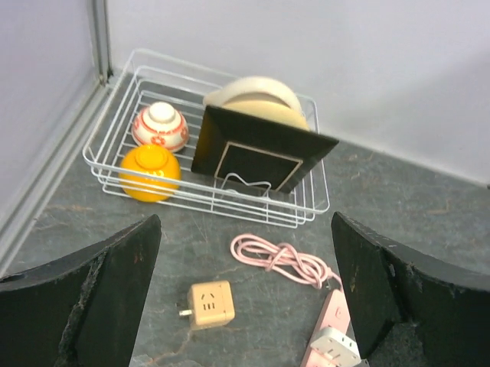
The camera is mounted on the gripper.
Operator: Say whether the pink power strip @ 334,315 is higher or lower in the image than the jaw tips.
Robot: lower
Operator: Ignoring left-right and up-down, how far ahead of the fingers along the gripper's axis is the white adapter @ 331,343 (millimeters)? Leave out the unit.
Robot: 15
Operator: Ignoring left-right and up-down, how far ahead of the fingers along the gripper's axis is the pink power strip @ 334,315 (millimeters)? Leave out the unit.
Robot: 68
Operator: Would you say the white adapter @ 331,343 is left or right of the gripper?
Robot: right
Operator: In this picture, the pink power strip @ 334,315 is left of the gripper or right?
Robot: right
